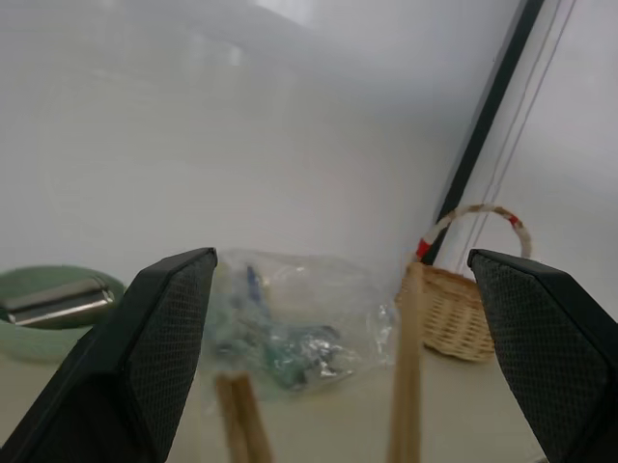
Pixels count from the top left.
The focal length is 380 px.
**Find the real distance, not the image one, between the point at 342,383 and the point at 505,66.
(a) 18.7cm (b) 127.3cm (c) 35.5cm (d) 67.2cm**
d

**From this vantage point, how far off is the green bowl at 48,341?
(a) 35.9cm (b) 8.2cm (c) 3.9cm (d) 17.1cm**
a

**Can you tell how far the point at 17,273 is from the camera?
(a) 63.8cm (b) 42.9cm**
b

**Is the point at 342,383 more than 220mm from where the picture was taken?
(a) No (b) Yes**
b

